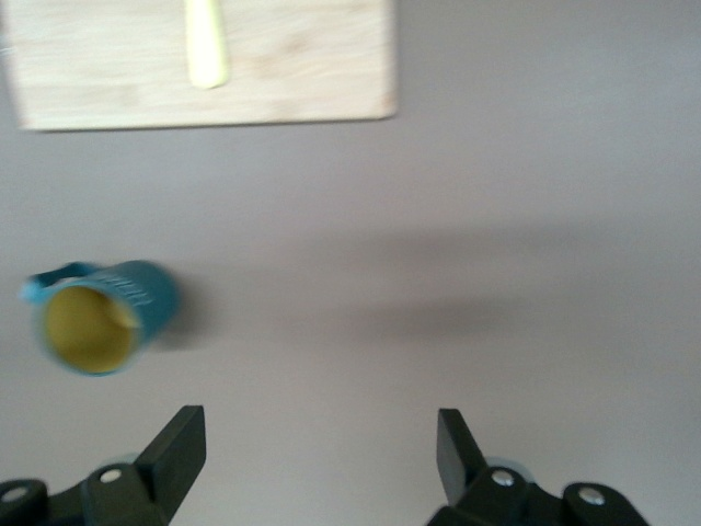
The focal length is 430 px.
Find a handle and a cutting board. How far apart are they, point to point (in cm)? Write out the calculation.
Handle: pixel (208, 68), depth ≈ 37.6 cm
Cutting board: pixel (93, 65), depth ≈ 37.6 cm
Gap across the image ≈ 10.4 cm
Depth gap = 37.6 − 37.6 = 0.0 cm
Total distance = √(gap across the image² + depth gap²) = √(10.4² + 0.0²) = 10.4 cm
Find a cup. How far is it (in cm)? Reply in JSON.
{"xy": [99, 315], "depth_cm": 42.6}
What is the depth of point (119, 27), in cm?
36.9
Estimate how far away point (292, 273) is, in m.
0.433
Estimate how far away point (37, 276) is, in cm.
40.0
